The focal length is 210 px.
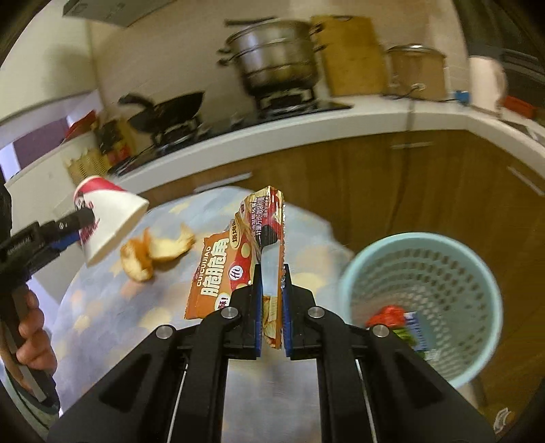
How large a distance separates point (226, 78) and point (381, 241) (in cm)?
93.9

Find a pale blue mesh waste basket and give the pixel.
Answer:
(422, 273)

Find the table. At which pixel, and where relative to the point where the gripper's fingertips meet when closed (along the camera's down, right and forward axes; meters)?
[102, 307], offset (0.113, -0.298, 0.125)

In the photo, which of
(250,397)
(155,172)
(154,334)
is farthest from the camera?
(155,172)

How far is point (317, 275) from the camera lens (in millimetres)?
235

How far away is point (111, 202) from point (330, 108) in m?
0.510

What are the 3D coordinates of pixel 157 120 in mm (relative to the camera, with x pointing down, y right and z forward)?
(-326, -366, 541)

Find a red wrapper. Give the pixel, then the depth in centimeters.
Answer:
(388,315), 36.9 centimeters

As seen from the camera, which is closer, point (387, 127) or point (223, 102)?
point (387, 127)

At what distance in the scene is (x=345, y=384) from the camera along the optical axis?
1.72 inches

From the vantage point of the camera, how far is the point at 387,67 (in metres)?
0.712

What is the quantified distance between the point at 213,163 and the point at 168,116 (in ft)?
0.998

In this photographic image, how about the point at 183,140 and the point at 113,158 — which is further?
the point at 113,158

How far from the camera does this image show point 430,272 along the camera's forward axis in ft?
1.024

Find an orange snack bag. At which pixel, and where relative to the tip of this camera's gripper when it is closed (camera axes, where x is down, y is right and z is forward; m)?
[238,259], offset (-0.010, -0.024, 0.015)

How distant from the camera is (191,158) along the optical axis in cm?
43.8

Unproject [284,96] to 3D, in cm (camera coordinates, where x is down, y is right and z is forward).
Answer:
(-43.2, 4.2, 63.3)

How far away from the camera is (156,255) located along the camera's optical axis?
283mm

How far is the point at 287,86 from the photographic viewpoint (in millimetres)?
562

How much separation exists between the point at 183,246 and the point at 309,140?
13.26 inches

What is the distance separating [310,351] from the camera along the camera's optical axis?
0.064 m
